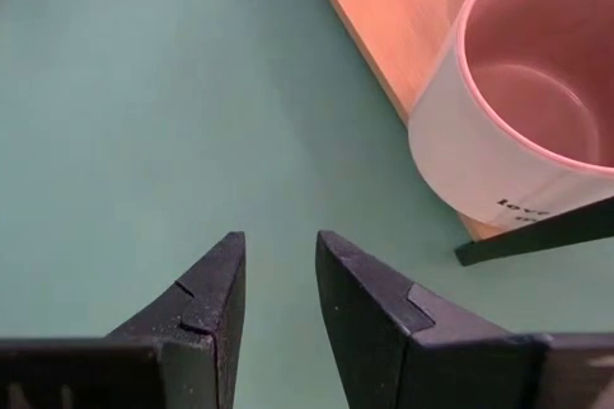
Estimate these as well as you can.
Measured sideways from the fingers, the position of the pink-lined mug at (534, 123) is 13.8 centimetres right.
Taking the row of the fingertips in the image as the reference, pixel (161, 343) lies below it.
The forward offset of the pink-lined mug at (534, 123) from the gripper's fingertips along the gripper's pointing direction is 11.7 centimetres.
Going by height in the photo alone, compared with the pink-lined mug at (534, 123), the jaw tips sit lower.
